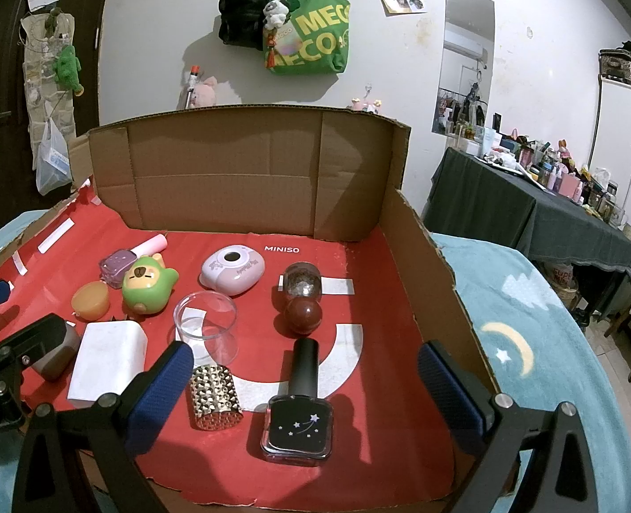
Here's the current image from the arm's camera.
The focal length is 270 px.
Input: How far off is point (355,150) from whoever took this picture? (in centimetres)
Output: Roughly 23.9 centimetres from the viewpoint.
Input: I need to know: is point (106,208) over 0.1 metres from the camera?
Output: yes
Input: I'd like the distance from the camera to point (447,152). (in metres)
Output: Point (447,152) sits about 1.120 metres away.
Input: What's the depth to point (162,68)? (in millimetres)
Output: 910 millimetres, roughly.
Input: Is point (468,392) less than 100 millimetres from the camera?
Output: yes
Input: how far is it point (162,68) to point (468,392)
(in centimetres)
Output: Approximately 147.8 centimetres.
